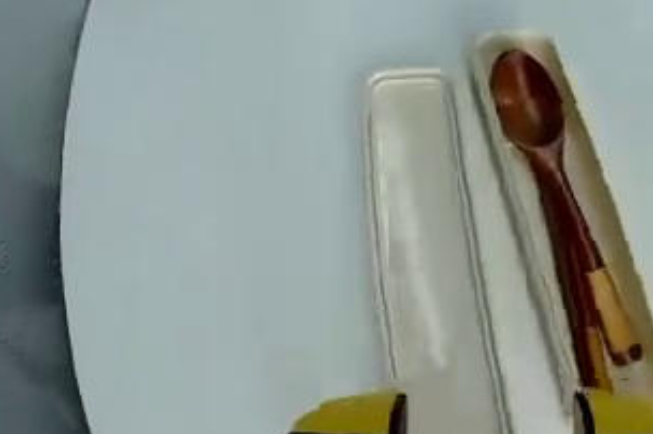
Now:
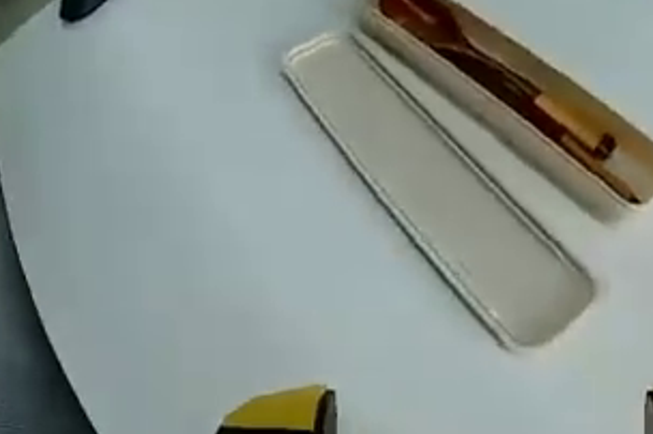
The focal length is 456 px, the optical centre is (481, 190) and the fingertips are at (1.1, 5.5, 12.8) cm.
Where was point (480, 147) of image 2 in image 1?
[499, 277]
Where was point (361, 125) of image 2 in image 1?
[400, 208]
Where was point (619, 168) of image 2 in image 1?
[621, 383]
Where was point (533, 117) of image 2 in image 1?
[573, 286]
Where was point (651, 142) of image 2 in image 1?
out of view
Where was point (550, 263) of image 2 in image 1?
out of view
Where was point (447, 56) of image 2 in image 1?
[532, 169]
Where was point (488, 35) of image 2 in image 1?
[585, 165]
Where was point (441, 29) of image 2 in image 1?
[540, 132]
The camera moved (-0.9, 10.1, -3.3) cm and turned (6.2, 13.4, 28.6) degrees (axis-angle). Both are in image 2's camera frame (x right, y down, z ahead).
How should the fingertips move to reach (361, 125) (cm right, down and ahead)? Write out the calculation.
In image 1: (400, 208)
Lens distortion: small
Without the rotation = (400, 208) rotated by (-6.2, -13.4, -28.6) degrees = (319, 326)
Disparity in y = 326 − 125 = 201 px
Pixels from centre = 326 − 190 = 136 px
Depth = (focal length × move down − pixels from centre × move ahead) / disparity = (456 × 10.1 − 136 × (-3.3)) / 201 = (4605.6 − (-448.8)) / 201 = 5054.4 / 201 = 25.1 cm
Right of the camera ≈ -6.9 cm
Down from the camera ≈ -3.7 cm
From the fingertips = (right, down, depth) − fingertips = (-6.9, -3.7, 25.1) − (1.1, 5.5, 12.8) = (-8.0, -9.2, 12.3) cm
Between the fingers? no
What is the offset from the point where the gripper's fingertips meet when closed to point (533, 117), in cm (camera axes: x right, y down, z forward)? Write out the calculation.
In image 1: (573, 286)
Lens distortion: small
Without the rotation = (573, 286) rotated by (-6.2, -13.4, -28.6) degrees = (517, 303)
Disparity in y = 303 − 117 = 186 px
Pixels from centre = 303 − 190 = 113 px
Depth = (focal length × move down − pixels from centre × move ahead) / disparity = (456 × 10.1 − 113 × (-3.3)) / 186 = (4605.6 − (-372.9)) / 186 = 4978.5 / 186 = 26.8 cm
Right of the camera = (x − centre x) × depth / focal length = (533 − 481) × 26.8 / 456 = 3.1 cm
Down from the camera = (y − centre y) × depth / focal length = (117 − 190) × 26.8 / 456 = -4.3 cm
From the fingertips = (right, down, depth) − fingertips = (3.1, -4.3, 26.8) − (1.1, 5.5, 12.8) = (2.0, -9.8, 14.0) cm
Between the fingers? no
